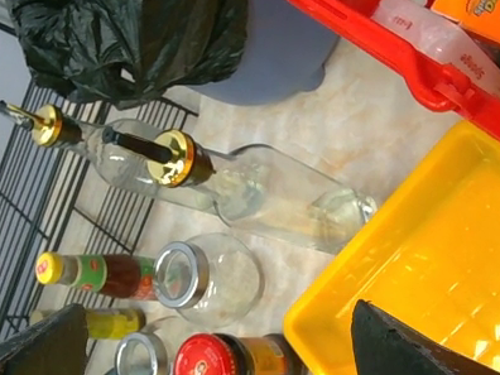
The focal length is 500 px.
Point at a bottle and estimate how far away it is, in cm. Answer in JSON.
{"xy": [116, 275], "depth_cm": 55.3}
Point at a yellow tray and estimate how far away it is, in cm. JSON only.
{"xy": [481, 254], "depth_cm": 42.2}
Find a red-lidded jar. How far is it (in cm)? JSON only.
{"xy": [224, 370], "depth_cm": 41.2}
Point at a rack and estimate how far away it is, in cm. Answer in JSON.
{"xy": [35, 200], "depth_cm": 65.6}
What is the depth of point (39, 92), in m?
0.91
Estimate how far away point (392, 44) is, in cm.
23.8
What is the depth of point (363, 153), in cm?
51.0
